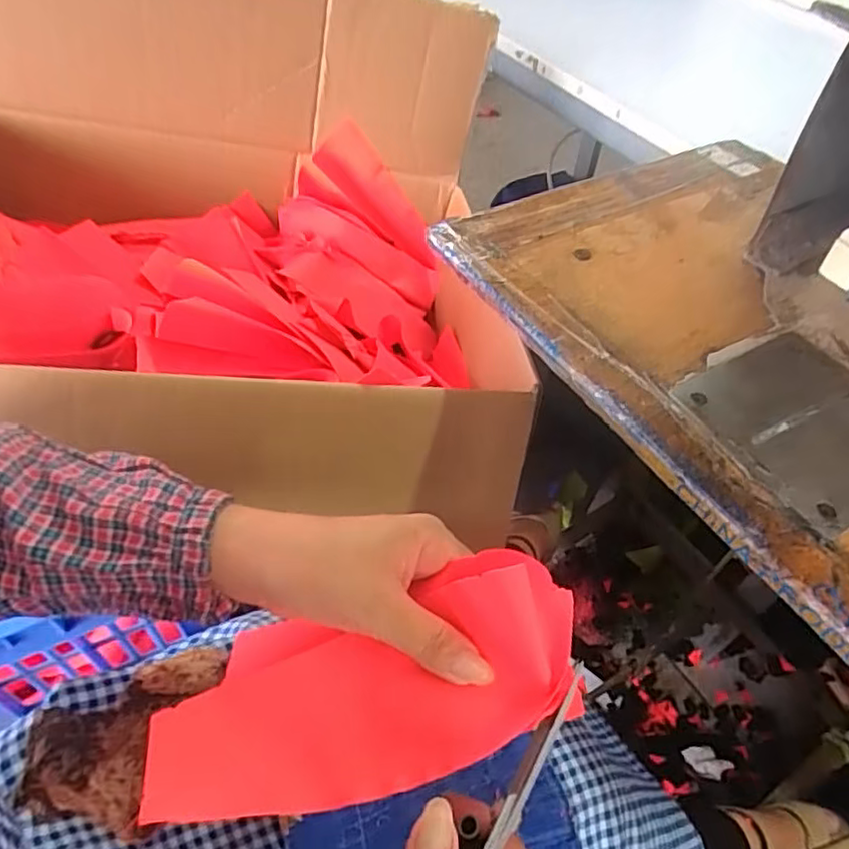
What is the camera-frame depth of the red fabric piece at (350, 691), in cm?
29.5
